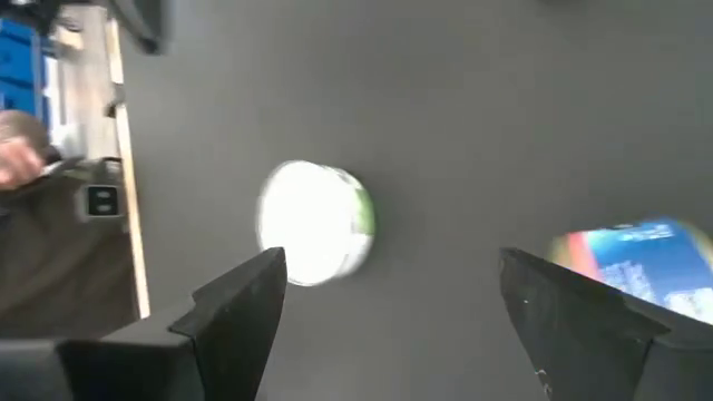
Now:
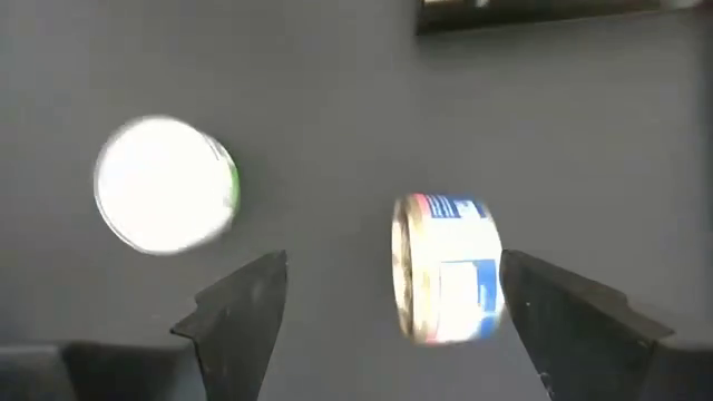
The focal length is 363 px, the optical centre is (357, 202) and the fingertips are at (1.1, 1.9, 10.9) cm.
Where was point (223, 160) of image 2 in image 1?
[348, 186]
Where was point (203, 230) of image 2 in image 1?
[340, 258]
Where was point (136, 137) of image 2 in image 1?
[280, 182]
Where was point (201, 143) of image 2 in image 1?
[327, 175]
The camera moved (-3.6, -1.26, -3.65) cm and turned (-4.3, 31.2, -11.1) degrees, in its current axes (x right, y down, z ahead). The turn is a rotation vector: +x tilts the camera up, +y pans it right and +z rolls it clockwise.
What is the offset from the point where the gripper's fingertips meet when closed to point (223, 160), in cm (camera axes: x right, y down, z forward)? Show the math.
Match in image 1: (348, 186)
Lens distortion: small
Corrected for the turn = (348, 186) rotated by (4.3, -31.2, 11.1) degrees = (133, 129)
Shift in x = 133 - 223 = -90 px
Pixels from centre = 133 - 357 = -224 px
Depth = (focal length × move right - pixels from centre × move ahead) / shift = (363 × (-3.6) - (-224) × (-3.65)) / (-90) = (-1306.8 - 817.6) / (-90) = -2124.4 / (-90) = 23.6 cm
Right of the camera = (x - centre x) × depth / focal length = (223 - 357) × 23.6 / 363 = -8.7 cm
Down from the camera = (y - centre y) × depth / focal length = (160 - 202) × 23.6 / 363 = -2.7 cm
From the fingertips = (right, down, depth) - fingertips = (-8.7, -2.7, 23.6) - (1.1, 1.9, 10.9) = (-9.8, -4.6, 12.7) cm
If I closed now, would that point be between the fingertips? no
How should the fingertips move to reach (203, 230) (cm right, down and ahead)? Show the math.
Match in image 1: (340, 258)
Lens distortion: small
Corrected for the turn = (340, 258) rotated by (4.3, -31.2, 11.1) degrees = (105, 211)
Shift in x = 105 - 203 = -98 px
Pixels from centre = 105 - 357 = -252 px
Depth = (focal length × move right - pixels from centre × move ahead) / shift = (363 × (-3.6) - (-252) × (-3.65)) / (-98) = (-1306.8 - 919.8) / (-98) = -2226.6 / (-98) = 22.7 cm
Right of the camera = (x - centre x) × depth / focal length = (203 - 357) × 22.7 / 363 = -9.6 cm
Down from the camera = (y - centre y) × depth / focal length = (230 - 202) × 22.7 / 363 = 1.8 cm
From the fingertips = (right, down, depth) - fingertips = (-9.6, 1.8, 22.7) - (1.1, 1.9, 10.9) = (-10.7, -0.1, 11.8) cm
If I closed now, would that point be between the fingertips? no
